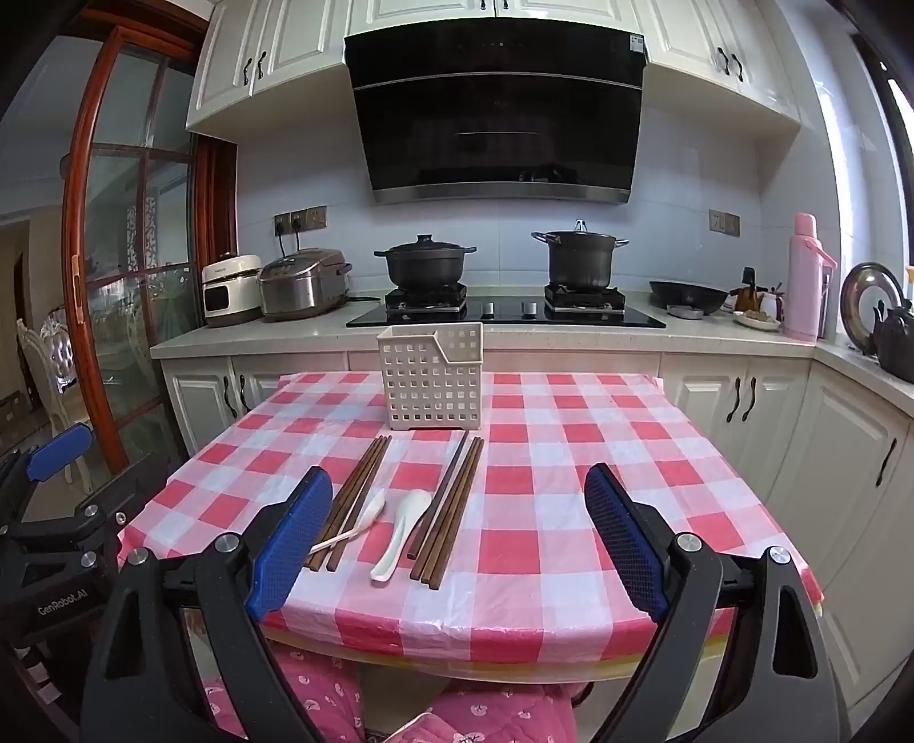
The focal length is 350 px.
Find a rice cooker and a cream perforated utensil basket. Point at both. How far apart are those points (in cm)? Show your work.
Rice cooker: pixel (229, 282), depth ≈ 98.9 cm
Cream perforated utensil basket: pixel (429, 364), depth ≈ 49.2 cm
Gap across the image ≈ 80.5 cm
Depth gap = 98.9 - 49.2 = 49.7 cm
Distance = √(gap across the image² + depth gap²) = √(80.5² + 49.7²) = 94.6 cm
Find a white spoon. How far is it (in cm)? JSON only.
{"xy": [414, 504], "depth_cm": 35.4}
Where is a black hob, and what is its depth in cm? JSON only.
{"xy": [379, 318], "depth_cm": 88.4}
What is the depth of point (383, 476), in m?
0.419
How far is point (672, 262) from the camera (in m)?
1.163
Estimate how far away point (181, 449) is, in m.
1.165
